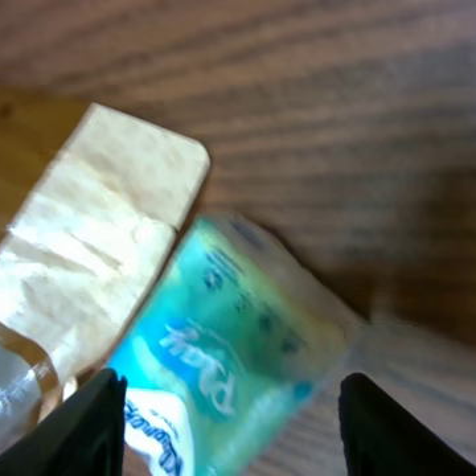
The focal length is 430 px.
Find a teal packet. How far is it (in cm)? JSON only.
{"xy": [232, 348], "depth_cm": 10.7}
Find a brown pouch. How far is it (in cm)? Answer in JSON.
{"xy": [39, 187], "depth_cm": 13.0}
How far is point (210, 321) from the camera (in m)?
0.109
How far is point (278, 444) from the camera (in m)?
0.137
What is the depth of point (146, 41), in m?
0.144
